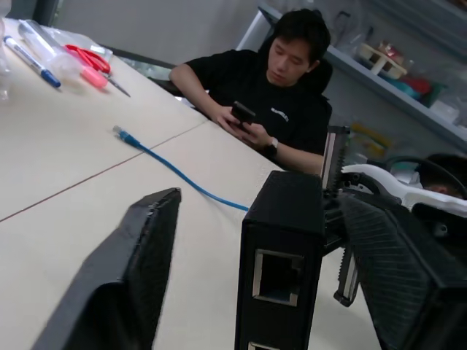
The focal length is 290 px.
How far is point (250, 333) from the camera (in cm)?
9.3
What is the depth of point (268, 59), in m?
1.029
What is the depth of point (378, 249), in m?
0.076
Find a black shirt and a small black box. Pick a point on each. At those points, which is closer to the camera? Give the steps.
Black shirt: at (294, 114), depth ≈ 104.6 cm
Small black box: at (282, 230), depth ≈ 8.3 cm
Depths: 8.3 < 104.6
Closer: small black box
